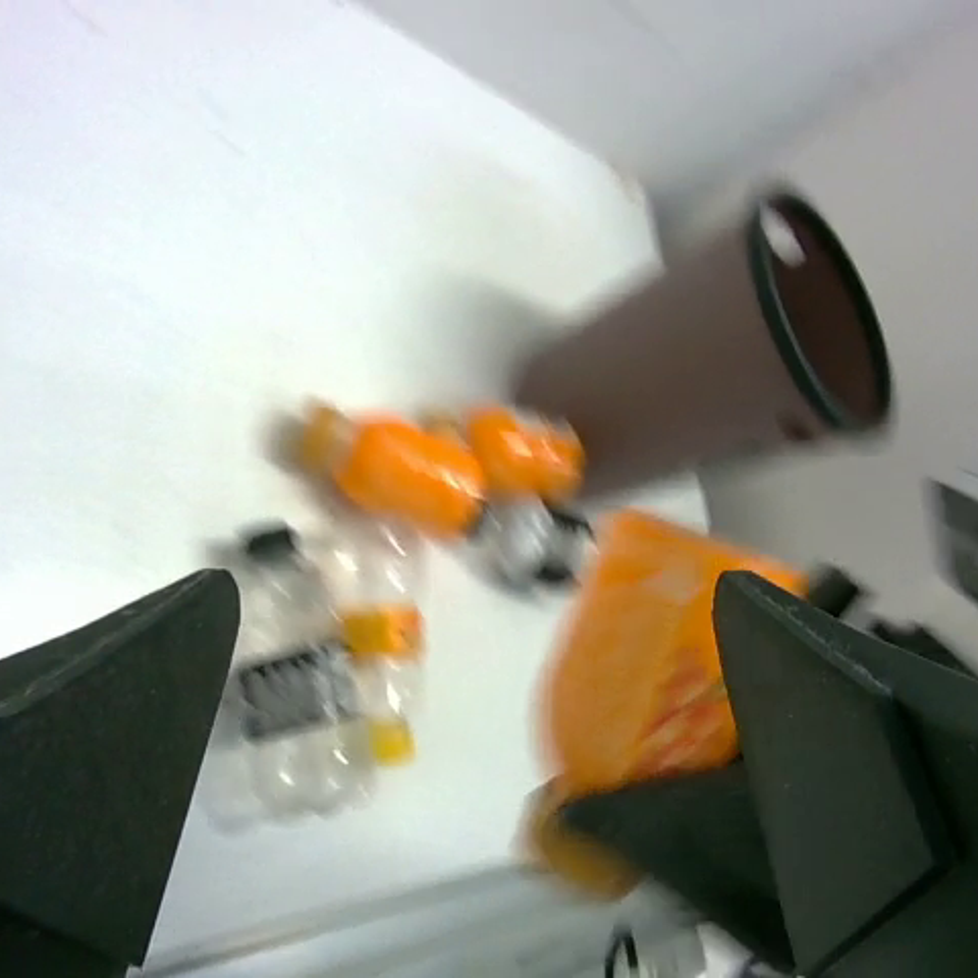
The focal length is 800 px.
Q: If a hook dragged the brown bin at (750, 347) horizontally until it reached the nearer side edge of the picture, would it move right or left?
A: right
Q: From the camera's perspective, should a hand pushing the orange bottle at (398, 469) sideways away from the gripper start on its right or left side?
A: right
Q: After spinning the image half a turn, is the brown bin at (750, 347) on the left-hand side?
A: yes
